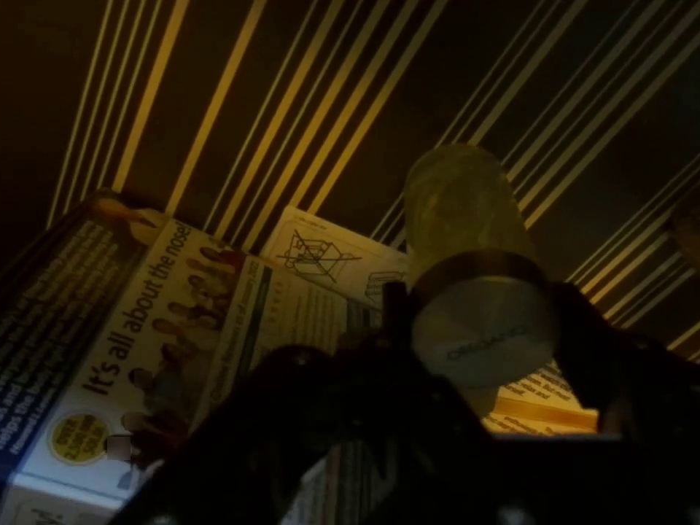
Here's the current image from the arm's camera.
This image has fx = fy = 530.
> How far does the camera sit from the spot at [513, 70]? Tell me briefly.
The depth is 20.8 cm.
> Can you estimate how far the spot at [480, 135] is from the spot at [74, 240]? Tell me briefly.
approx 16.8 cm
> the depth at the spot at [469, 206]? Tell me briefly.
17.3 cm or so.
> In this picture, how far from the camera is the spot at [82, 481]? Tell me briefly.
Roughly 15.3 cm from the viewpoint.
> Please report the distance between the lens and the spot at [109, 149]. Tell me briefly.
It's about 23.7 cm away.
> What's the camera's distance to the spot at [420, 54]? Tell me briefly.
About 20.6 cm.
